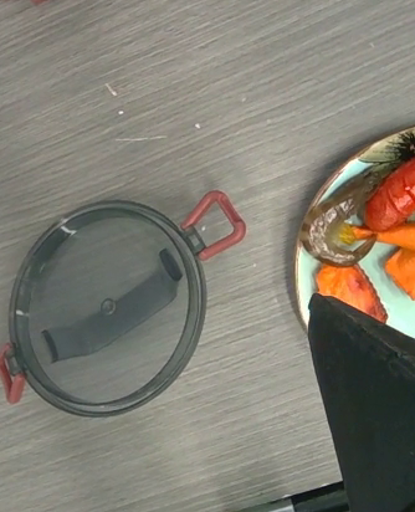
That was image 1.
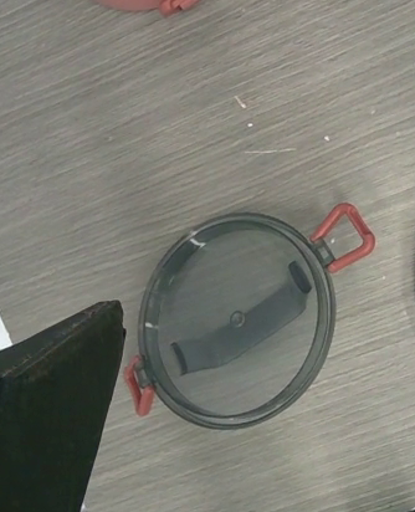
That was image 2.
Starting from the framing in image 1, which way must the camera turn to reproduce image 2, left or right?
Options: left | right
left
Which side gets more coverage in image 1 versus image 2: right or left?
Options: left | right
right
